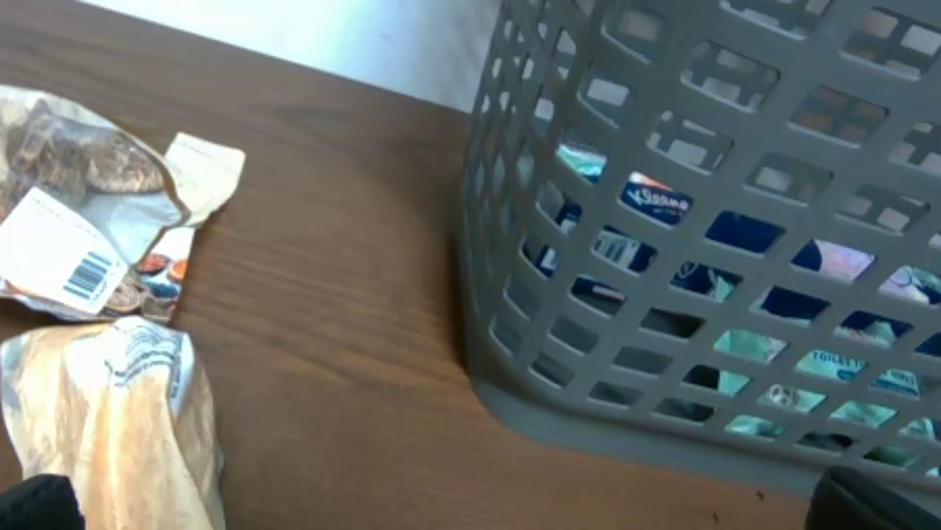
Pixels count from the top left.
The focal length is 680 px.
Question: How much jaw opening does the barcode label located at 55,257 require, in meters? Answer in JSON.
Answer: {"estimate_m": 0.049}

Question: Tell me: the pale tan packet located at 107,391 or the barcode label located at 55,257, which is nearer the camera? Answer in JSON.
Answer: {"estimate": "pale tan packet"}

